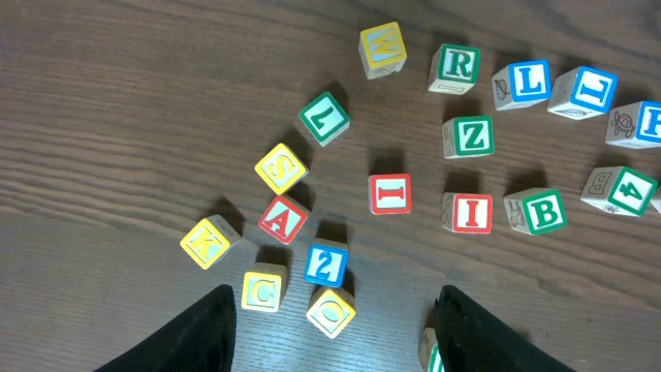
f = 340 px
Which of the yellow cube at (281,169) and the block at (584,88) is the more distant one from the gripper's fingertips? the block
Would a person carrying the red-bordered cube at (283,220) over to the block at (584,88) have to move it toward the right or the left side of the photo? right
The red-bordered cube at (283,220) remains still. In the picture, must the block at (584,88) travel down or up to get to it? down
